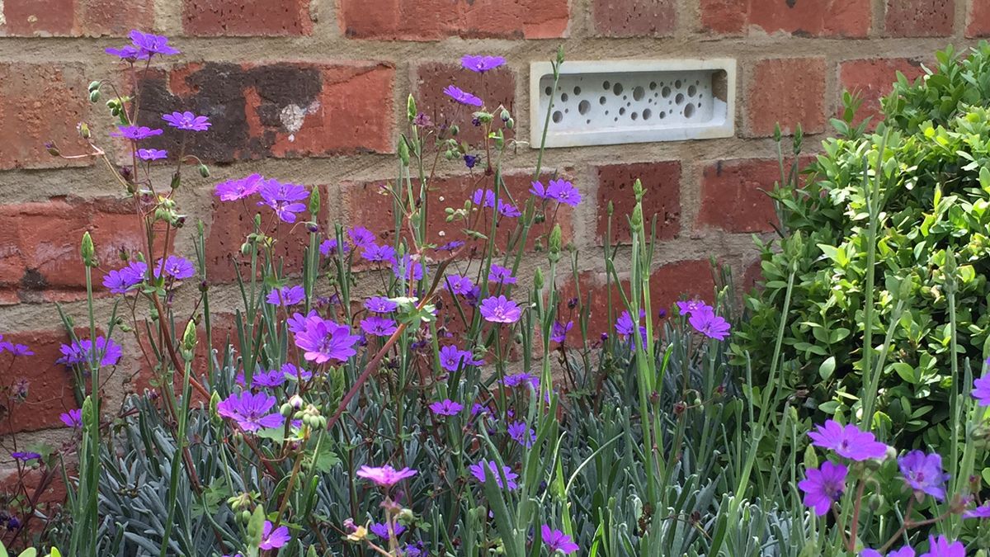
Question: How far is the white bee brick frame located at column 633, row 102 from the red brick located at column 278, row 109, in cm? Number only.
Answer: 35.4

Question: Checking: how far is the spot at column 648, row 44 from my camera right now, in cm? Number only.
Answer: 148.0

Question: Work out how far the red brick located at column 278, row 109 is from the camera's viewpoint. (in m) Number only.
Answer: 1.325

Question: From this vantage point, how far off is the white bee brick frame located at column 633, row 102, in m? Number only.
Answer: 1.509

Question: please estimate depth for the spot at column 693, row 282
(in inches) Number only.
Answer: 61.0

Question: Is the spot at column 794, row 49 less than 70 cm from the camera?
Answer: no

